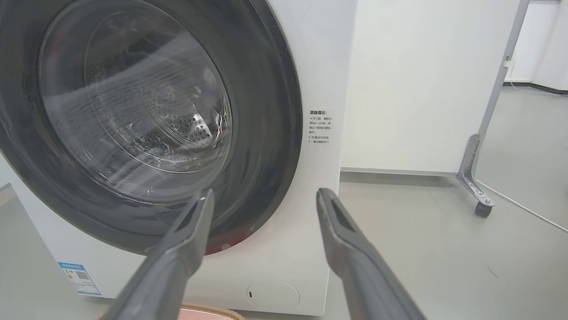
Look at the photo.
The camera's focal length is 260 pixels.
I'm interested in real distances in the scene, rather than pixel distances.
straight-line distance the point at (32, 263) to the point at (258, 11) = 96.8cm.
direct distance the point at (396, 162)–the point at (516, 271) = 53.0cm.
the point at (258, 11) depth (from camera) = 30.8cm.
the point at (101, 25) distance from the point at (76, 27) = 3.4cm.
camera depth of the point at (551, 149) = 154.7cm.
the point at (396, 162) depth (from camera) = 110.2cm.
